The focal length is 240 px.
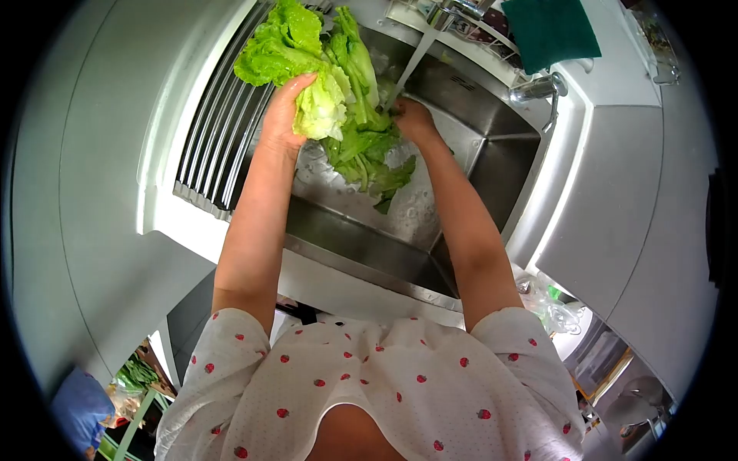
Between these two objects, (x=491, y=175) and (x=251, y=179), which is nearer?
(x=251, y=179)

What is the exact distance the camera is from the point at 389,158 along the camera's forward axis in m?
0.521

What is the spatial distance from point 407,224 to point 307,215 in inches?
9.55

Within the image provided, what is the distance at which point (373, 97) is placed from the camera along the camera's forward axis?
26.5 centimetres

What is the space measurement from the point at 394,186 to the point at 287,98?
35.0 cm

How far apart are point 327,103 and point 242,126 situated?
0.533 feet

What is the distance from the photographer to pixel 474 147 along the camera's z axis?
509 mm

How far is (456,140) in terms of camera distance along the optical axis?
50.4 centimetres

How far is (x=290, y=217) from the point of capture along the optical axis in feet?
1.838

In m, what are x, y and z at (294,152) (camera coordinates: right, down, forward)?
(-0.087, -0.094, 0.274)

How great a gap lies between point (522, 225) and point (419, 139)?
0.242 m

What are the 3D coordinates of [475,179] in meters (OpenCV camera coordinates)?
(0.288, -0.127, 0.557)

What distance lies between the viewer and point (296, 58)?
167mm

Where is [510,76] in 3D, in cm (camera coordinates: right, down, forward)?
(23.5, -24.5, 26.8)

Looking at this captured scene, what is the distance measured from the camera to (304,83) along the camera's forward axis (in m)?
0.209

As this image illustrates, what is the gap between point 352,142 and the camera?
47.4cm

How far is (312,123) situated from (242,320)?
23.2 centimetres

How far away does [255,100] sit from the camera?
28.0 centimetres

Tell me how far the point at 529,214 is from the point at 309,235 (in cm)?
48.7
